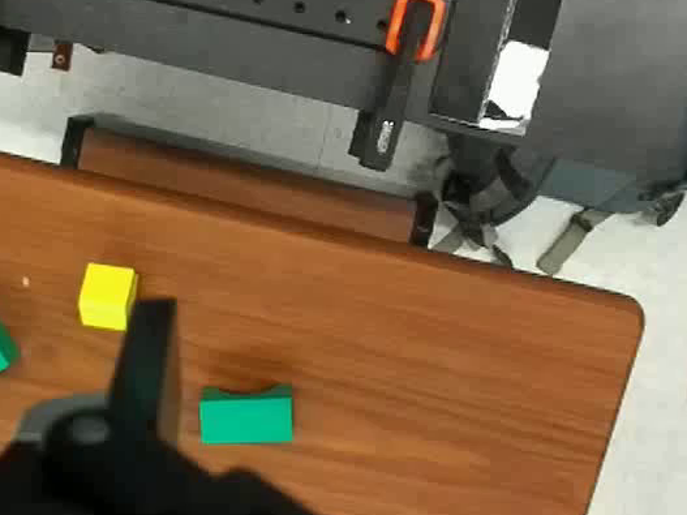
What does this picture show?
A dark gripper is over a brown wood-grain table with a yellow block and green blocks on it, next to a dark grey surface holding a black and orange tool.
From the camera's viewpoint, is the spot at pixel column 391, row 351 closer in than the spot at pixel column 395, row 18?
No.
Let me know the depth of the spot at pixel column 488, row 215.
About 111.1 centimetres.
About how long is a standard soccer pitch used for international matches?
It is about 100 to 110 metres long.
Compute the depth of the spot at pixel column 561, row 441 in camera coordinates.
About 65.0 centimetres.
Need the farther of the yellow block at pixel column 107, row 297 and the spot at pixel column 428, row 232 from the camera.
The spot at pixel column 428, row 232.
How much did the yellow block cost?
I can't tell from the photo.
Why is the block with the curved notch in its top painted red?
The block with the curved notch is actually green, not red.
